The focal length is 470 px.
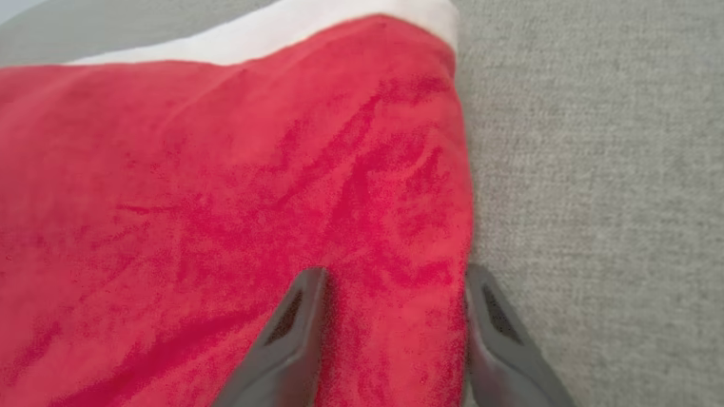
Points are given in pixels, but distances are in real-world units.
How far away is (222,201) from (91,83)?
0.178ft

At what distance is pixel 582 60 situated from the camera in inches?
4.88

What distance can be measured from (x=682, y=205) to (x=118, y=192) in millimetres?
130

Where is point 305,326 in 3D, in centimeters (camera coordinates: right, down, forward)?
(-1.1, 2.3, 8.6)

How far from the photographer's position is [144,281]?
11.3 centimetres

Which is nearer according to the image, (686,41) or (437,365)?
(437,365)

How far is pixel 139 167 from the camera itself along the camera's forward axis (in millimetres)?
123

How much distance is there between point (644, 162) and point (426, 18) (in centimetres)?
6.5

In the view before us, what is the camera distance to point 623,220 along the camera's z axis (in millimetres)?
89

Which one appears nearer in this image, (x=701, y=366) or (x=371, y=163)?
(x=701, y=366)

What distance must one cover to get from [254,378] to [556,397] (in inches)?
1.93

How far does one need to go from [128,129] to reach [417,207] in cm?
7.7

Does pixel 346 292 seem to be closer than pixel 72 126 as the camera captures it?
Yes

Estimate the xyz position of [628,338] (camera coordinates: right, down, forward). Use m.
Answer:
(0.047, 0.024, 0.075)

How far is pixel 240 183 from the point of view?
117 mm

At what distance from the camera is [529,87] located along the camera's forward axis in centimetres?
12.5

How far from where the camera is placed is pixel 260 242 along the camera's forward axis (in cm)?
11.1

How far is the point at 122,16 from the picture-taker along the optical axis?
1.024 feet

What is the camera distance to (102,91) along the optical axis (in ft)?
0.44

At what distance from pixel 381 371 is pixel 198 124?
0.255 ft

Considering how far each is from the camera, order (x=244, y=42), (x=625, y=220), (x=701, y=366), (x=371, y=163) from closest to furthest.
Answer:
(x=701, y=366), (x=625, y=220), (x=371, y=163), (x=244, y=42)

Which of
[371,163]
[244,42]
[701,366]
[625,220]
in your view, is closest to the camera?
[701,366]

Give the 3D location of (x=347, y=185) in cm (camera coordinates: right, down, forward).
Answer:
(-0.3, -0.4, 11.0)
